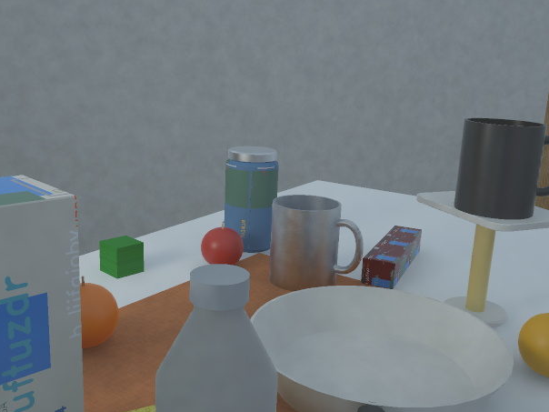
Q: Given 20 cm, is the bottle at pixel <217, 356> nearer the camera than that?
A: no
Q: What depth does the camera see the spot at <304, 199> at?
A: It's roughly 81.8 cm from the lens.
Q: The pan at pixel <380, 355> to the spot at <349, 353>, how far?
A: roughly 3.1 cm
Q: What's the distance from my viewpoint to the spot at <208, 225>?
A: About 104.0 cm.
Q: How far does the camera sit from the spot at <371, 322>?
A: It's about 65.2 cm away.
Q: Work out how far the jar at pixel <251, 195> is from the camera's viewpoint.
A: Somewhere near 87.4 cm.
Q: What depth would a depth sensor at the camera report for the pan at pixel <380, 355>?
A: Approximately 59.6 cm.
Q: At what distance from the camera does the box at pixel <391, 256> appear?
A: Approximately 79.8 cm.
